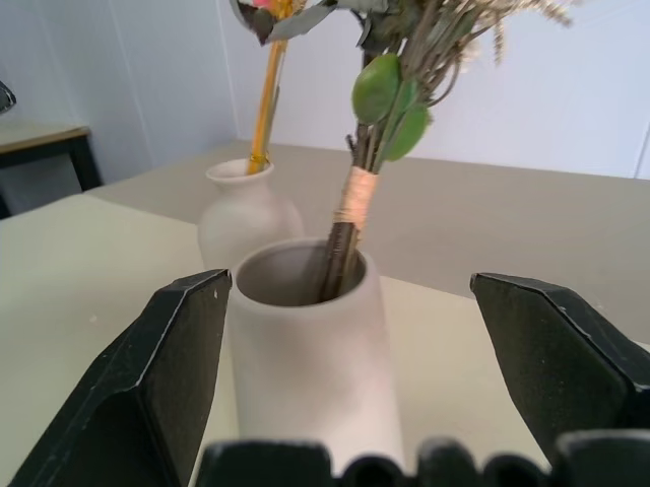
1. What's the depth to point (x=529, y=367)?
80 mm.
2. How far into the scene is point (x=208, y=210), counting from the camera?
290 mm.
3. is point (x=619, y=149) further away than 1300 mm from cam
No.
4. camera distance: point (x=254, y=154) less than point (x=283, y=268)?
No.
5. Depth difference? point (x=269, y=167) vs. point (x=242, y=424).
110 mm.
